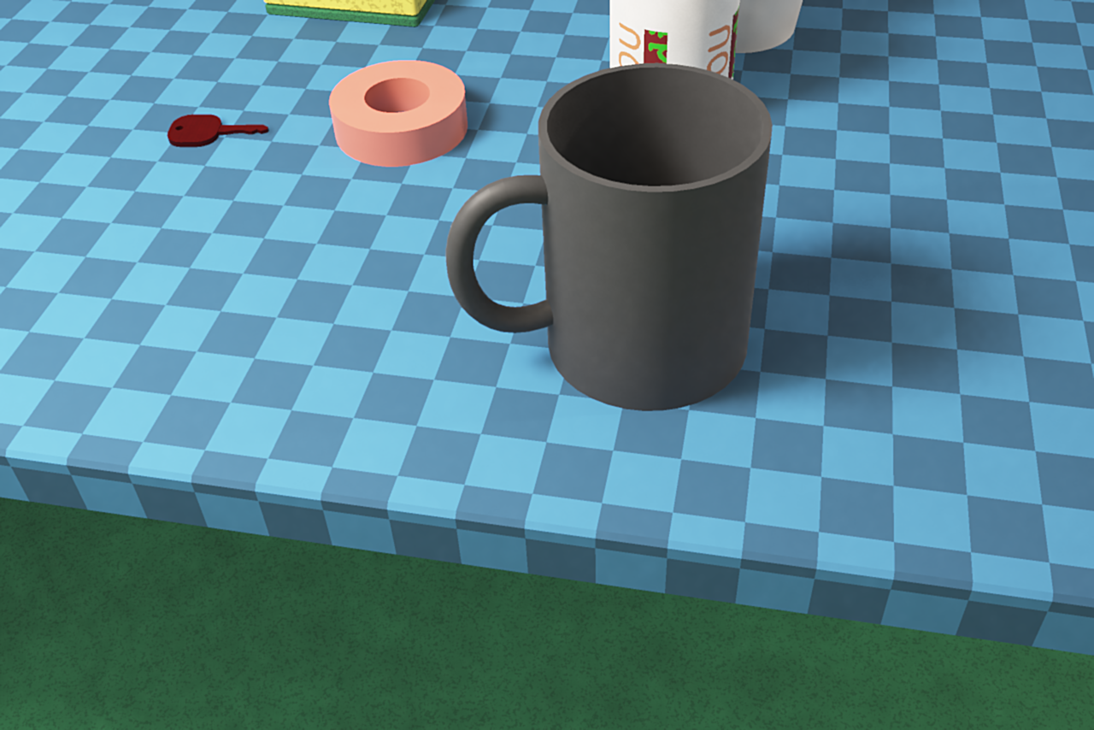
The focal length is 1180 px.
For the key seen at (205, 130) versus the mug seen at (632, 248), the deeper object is the key.
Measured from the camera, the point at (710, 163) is 44.4 centimeters away.
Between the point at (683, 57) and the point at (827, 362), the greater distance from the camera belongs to the point at (683, 57).
